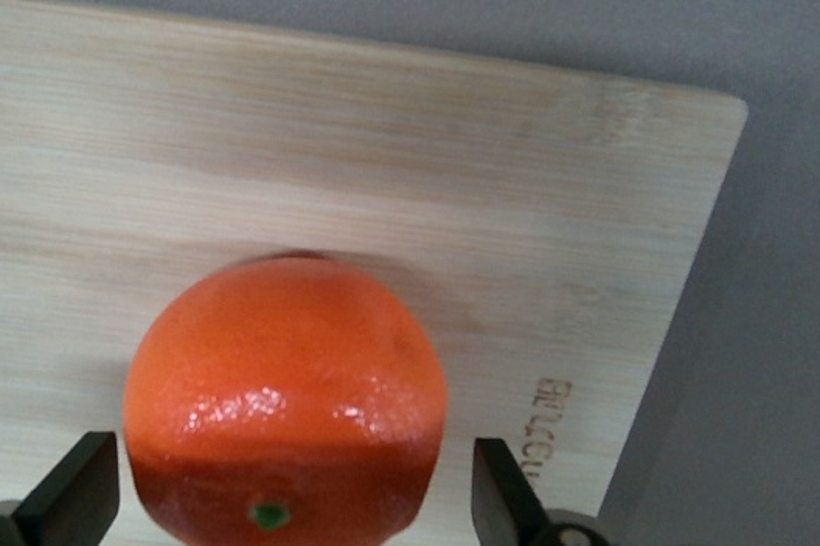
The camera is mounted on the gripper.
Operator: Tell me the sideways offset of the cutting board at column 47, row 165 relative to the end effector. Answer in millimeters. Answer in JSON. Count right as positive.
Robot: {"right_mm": -64}
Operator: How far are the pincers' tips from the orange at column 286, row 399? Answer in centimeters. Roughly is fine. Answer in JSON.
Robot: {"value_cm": 6}
